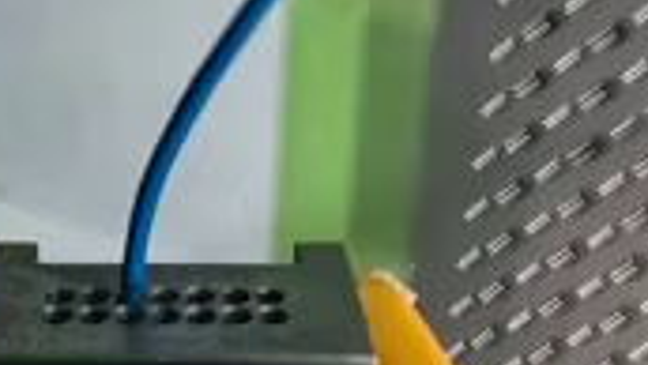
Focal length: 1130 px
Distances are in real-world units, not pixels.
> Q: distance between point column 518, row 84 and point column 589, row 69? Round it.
2 cm
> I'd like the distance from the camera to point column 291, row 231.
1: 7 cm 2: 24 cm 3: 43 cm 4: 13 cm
3
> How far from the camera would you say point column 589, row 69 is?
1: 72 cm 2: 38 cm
2
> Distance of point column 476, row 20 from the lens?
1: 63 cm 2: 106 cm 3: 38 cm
3
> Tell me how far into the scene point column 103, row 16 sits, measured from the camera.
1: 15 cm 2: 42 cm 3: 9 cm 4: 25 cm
2
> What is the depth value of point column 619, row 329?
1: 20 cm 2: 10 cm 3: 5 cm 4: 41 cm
4
